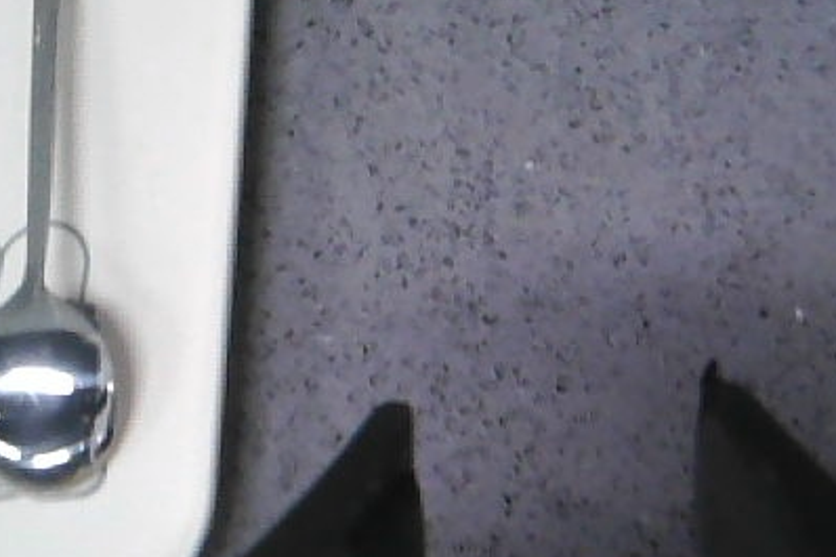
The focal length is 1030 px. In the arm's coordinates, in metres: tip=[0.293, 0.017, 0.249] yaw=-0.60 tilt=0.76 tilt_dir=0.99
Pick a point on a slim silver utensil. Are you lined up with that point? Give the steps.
Slim silver utensil: at (34, 379)
Spot straight below the gripper: (576, 553)
Error right in the picture ≈ -0.128 m
Error up in the picture ≈ 0.041 m
Picture right, in the arm's axes = (cos(yaw), sin(yaw)) = (cos(-0.60), sin(-0.60)) = (0.825, -0.565)
Picture up, in the arm's axes = (-sin(yaw), cos(yaw)) = (0.565, 0.825)
Move = error right * picture right + error up * picture up = -0.128 * (0.825, -0.565) + 0.041 * (0.565, 0.825) = (-0.082, 0.106) m
New position = tip + move = (0.293, 0.017) + (-0.082, 0.106) = (0.211, 0.123) m
Length of the move = sqrt((-0.082)^2 + 0.106^2) = 0.134 m
Lined up (within 0.02 m)? 0.134 >= 0.02, so no
